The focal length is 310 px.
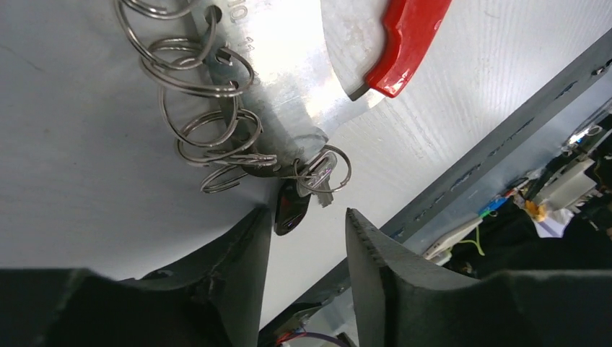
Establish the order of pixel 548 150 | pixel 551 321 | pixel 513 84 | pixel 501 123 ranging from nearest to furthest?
pixel 551 321 < pixel 513 84 < pixel 501 123 < pixel 548 150

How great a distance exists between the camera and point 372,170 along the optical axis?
186mm

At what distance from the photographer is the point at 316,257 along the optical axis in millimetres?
252

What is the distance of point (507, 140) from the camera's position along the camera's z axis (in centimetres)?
31.6

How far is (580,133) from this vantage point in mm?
583

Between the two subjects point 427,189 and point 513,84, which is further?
point 427,189

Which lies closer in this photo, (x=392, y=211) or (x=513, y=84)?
(x=513, y=84)

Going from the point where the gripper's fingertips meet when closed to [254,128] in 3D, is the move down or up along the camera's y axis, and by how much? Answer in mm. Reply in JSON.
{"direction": "up", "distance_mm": 33}

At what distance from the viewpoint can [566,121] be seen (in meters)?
0.42

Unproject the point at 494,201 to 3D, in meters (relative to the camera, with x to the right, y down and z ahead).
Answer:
(0.357, 0.049, 0.603)

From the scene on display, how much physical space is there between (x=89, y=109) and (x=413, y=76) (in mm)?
120

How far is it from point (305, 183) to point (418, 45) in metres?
0.07

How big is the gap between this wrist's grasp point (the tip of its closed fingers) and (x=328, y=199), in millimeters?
22

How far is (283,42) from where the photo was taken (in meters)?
0.09

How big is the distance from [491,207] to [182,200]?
651 millimetres

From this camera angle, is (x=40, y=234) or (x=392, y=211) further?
(x=392, y=211)

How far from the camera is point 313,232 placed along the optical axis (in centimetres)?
20.8

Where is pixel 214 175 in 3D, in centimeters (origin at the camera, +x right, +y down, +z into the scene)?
(-3.4, 0.0, 11.2)

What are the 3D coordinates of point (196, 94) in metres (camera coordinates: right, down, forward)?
(-0.028, -0.020, 0.076)

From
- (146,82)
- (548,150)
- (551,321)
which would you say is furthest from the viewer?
(548,150)

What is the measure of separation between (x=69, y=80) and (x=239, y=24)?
3.9 cm

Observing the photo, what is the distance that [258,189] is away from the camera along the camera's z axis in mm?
137

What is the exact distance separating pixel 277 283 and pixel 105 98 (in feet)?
0.67

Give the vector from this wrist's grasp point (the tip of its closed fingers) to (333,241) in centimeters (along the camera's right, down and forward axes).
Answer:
(1.9, 3.2, 9.4)

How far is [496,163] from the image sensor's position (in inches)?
14.36

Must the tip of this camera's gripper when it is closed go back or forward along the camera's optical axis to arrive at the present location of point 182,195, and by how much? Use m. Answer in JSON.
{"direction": "back", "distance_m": 0.035}

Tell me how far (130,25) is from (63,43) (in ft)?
0.04
